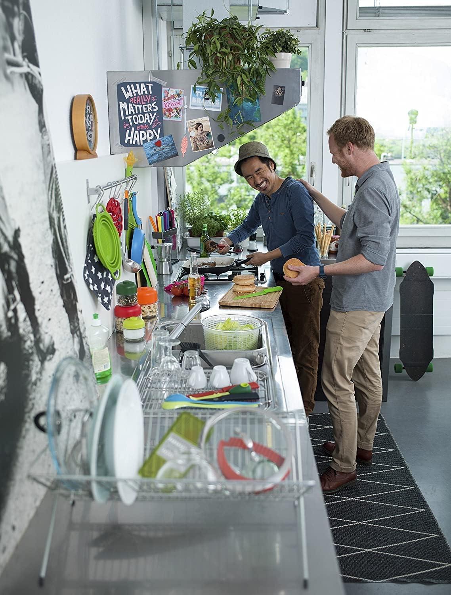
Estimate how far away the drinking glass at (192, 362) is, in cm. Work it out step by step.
Edge pixels: (187, 350), (187, 377)
Real span ≈ 8.4 cm
Span in pixels = 377 - 350 = 27 px
Focal length ≈ 600 px
Distance from the camera = focal length * real span / span in pixels = 600 * 8.4 / 27 = 186.7 cm
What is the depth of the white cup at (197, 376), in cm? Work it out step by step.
Edge pixels: (197, 365), (197, 390)
Real span ≈ 7.1 cm
Span in pixels = 390 - 365 = 25 px
Distance from the camera = focal length * real span / span in pixels = 600 * 7.1 / 25 = 170.4 cm
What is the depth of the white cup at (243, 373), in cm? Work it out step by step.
Edge pixels: (229, 375), (256, 375)
Real span ≈ 7.9 cm
Span in pixels = 256 - 229 = 27 px
Distance from the camera = focal length * real span / span in pixels = 600 * 7.9 / 27 = 175.6 cm
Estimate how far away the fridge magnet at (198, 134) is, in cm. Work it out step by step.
Edge pixels: (197, 118), (203, 150)
Real span ≈ 14.8 cm
Span in pixels = sqrt((203 - 197)^2 + (150 - 118)^2) = 33 px
Distance from the camera = focal length * real span / span in pixels = 600 * 14.8 / 33 = 269.1 cm
